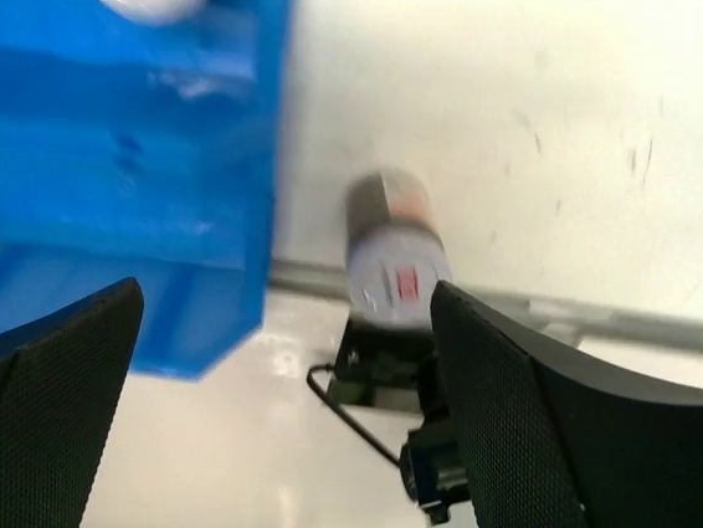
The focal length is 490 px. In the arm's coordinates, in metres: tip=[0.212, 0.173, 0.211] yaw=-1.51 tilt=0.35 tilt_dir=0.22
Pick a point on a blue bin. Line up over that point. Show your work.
Blue bin: at (91, 148)
Spot straight below the gripper: (315, 104)
Gap right in the picture ≈ -0.102 m
Gap up in the picture ≈ 0.008 m (measured parallel to the ground, though from here the point appears below the landing spot)
Picture right, in the arm's axes = (cos(yaw), sin(yaw)) = (cos(-1.51), sin(-1.51)) = (0.061, -0.998)
Picture up, in the arm's axes = (-sin(yaw), cos(yaw)) = (0.998, 0.061)
Move = gap right × picture right + gap up × picture up = -0.102 × (0.061, -0.998) + 0.008 × (0.998, 0.061) = (0.002, 0.102) m
Target = tip + move = (0.212, 0.173) + (0.002, 0.102) = (0.214, 0.275) m
Length of the move = √(0.002² + 0.102²) = 0.102 m
Already lined up (within 0.02 m)? 0.102 ≥ 0.02, so no
